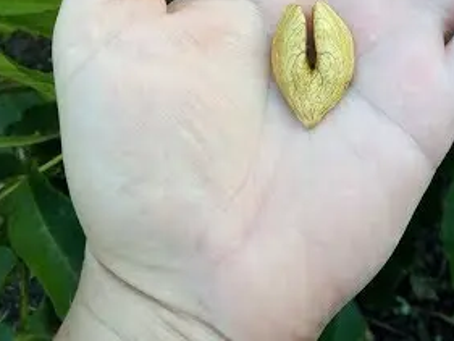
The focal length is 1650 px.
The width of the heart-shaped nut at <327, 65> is 25mm.
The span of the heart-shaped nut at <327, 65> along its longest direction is 37mm.
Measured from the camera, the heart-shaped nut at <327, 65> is 498mm away.
